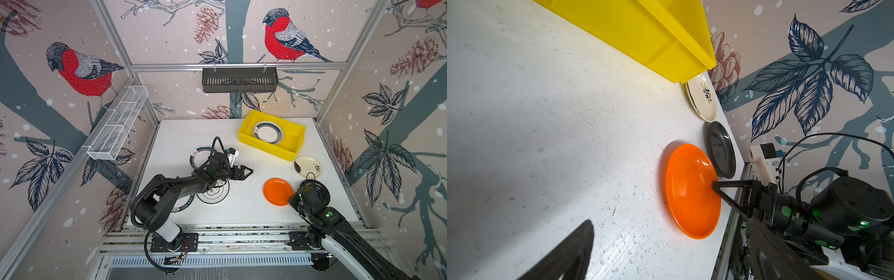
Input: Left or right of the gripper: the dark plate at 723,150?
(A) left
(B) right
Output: B
